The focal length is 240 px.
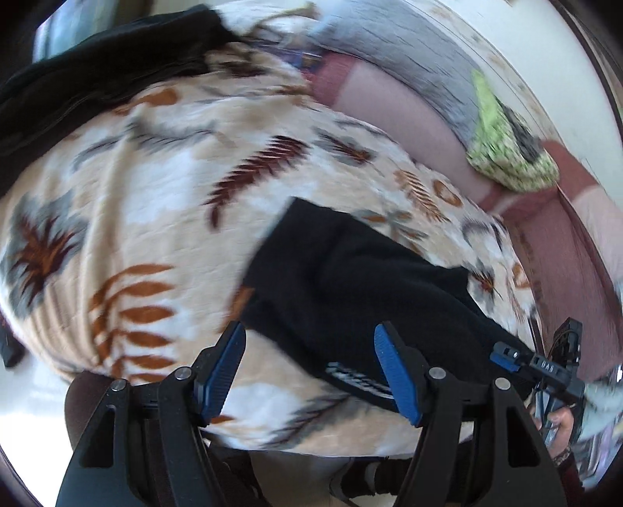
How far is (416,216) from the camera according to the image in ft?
1.32

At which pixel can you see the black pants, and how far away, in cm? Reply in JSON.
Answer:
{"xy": [350, 280], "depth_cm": 20.4}

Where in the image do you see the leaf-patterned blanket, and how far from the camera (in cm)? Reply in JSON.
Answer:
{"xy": [136, 187], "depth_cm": 18.0}

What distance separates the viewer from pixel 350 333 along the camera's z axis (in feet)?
0.61

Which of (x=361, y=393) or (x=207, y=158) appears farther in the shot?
(x=207, y=158)

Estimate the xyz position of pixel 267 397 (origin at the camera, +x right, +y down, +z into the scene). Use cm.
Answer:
(-3.3, 10.4, 16.2)

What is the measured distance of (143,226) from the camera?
16.9 cm

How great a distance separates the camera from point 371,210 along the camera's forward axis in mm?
339

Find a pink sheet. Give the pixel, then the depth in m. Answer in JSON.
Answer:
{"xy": [389, 101], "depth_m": 0.563}

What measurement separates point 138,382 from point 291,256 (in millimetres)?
168

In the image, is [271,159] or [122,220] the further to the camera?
[271,159]

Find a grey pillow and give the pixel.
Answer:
(389, 50)

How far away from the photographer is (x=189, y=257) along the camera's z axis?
17.8cm

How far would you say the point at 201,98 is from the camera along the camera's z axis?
0.32 metres

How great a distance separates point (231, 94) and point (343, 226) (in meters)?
0.37

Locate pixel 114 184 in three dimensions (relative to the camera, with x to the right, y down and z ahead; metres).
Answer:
(-0.187, -0.074, 0.164)

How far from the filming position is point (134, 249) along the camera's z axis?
158mm

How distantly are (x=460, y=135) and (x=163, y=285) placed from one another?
2.742ft

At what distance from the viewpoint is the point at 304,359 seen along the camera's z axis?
0.17m

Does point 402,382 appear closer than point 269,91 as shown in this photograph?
Yes

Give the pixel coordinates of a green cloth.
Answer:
[506, 156]

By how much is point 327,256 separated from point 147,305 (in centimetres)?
15.4
